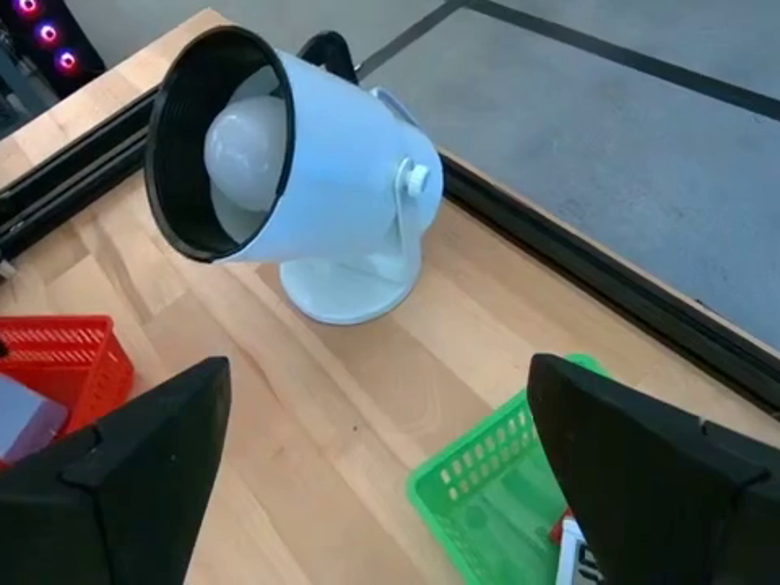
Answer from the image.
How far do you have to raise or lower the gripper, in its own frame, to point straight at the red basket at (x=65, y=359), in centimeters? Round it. down 13 centimeters
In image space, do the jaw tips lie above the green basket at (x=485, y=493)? yes
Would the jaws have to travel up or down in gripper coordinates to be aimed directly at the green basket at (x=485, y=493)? down
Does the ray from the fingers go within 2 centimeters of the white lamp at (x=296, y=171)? no
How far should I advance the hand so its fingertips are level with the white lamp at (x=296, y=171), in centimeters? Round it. 13 centimeters
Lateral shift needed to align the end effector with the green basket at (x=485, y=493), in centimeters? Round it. right 7 centimeters
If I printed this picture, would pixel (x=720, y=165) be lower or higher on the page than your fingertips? higher
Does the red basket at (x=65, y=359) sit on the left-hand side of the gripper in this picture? yes
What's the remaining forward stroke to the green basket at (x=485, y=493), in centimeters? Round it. 14 centimeters
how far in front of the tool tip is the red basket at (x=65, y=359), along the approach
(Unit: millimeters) 252 millimeters
